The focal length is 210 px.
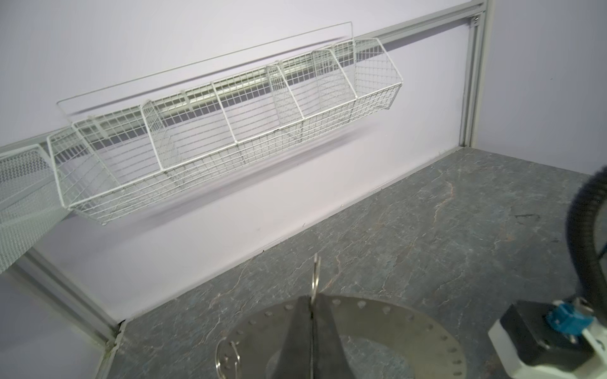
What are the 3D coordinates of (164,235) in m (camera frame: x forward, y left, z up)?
(0.495, 0.333, -0.106)

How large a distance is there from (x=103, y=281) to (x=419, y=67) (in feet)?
3.11

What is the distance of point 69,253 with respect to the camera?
43.1cm

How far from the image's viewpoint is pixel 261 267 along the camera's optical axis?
1.737 ft

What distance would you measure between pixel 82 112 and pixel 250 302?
1.439ft

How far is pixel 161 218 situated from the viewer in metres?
0.48

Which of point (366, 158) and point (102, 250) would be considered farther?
point (366, 158)

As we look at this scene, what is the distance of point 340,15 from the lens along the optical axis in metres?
0.46

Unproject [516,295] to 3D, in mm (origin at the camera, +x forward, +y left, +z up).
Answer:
(341, -336, -164)

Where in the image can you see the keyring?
(315, 278)

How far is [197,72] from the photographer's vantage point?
39.5 centimetres

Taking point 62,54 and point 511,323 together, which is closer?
point 511,323

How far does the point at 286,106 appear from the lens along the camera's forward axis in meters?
0.49

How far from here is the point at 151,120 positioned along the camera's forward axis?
34.3cm

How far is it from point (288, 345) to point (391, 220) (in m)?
0.53

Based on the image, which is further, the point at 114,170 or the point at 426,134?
the point at 426,134

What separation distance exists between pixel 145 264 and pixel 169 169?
1.085 ft

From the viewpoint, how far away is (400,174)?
71.3cm
